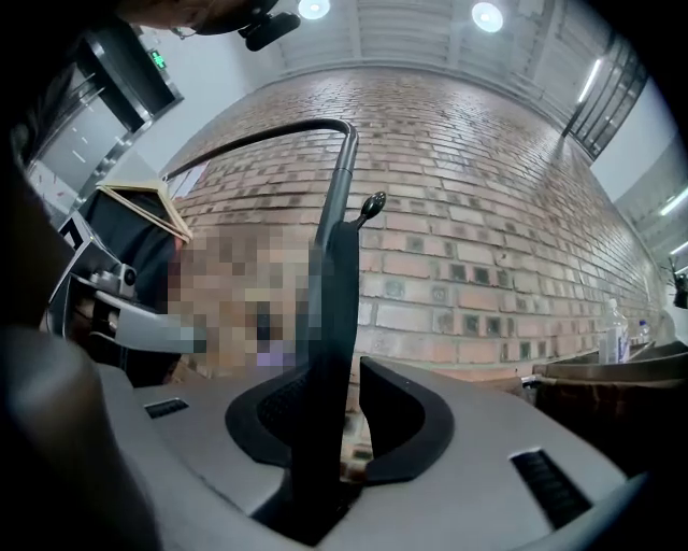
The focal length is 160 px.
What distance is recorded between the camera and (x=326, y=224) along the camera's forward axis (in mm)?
149

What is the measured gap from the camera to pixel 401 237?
0.404m

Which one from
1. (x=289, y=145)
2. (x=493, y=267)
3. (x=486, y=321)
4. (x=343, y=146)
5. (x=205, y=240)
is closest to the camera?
(x=343, y=146)

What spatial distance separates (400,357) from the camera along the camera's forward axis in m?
0.313

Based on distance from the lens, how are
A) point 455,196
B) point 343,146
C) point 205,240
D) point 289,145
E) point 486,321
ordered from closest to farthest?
point 343,146 → point 486,321 → point 455,196 → point 205,240 → point 289,145

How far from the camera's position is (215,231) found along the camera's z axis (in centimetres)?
50.3

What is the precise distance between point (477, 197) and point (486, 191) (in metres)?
0.072

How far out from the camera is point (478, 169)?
473 mm

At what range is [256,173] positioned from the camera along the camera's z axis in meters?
0.586

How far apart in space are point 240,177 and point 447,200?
2.766 feet

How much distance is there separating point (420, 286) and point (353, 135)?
1.109 feet

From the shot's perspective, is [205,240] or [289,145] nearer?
[205,240]

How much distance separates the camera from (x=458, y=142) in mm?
541

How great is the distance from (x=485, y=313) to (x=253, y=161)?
3.479ft

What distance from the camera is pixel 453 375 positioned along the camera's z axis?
0.933 ft

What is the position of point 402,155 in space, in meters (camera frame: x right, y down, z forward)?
(0.222, -0.460, 0.522)

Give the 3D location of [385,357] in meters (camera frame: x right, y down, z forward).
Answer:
(0.086, 0.174, 0.317)

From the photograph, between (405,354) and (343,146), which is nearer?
(343,146)

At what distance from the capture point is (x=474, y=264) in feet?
1.177

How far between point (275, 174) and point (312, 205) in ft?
0.872

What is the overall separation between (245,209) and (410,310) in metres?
0.621

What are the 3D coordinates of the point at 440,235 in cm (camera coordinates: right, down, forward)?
(25.8, -10.9, 39.5)

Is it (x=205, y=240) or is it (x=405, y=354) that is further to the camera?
(x=205, y=240)
